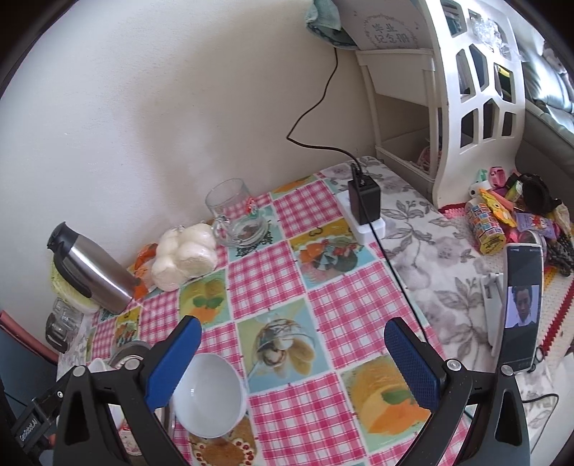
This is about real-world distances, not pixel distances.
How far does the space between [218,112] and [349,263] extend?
1.390ft

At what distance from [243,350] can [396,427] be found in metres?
0.238

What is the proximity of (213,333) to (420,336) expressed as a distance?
0.311 metres

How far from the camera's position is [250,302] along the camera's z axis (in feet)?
1.136

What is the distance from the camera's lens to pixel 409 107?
0.464 m

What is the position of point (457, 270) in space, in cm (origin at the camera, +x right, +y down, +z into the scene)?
(25.3, 2.7, 26.6)

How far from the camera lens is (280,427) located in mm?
214

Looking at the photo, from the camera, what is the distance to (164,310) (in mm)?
392

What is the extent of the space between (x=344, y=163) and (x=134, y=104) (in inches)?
21.10

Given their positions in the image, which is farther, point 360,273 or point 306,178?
point 306,178

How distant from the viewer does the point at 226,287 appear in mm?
381

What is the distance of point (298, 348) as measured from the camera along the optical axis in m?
0.279

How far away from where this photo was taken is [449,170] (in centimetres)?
29.1

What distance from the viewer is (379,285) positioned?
300 millimetres

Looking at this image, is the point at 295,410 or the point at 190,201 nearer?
the point at 295,410

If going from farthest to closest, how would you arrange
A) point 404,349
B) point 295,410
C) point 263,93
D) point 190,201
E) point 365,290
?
1. point 190,201
2. point 263,93
3. point 365,290
4. point 295,410
5. point 404,349

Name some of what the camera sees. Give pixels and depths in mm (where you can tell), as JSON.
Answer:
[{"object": "power strip", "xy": [368, 234], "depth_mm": 337}, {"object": "white shelf", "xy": [441, 90]}, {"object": "phone", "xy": [522, 305]}]

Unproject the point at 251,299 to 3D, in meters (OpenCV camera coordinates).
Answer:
(-0.064, 0.076, 0.350)
